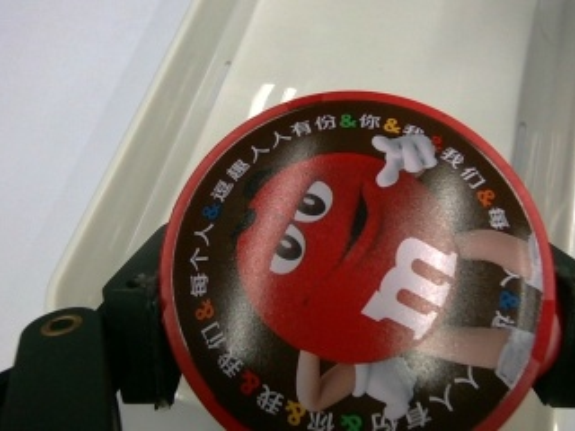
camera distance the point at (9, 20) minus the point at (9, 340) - 90 millimeters
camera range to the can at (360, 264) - 68 millimeters
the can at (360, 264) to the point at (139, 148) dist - 173 millimeters
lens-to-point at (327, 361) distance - 64 millimeters
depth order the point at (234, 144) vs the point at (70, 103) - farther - The point at (70, 103)
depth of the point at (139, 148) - 209 millimeters
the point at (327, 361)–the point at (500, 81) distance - 220 millimeters
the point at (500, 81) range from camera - 220 millimeters
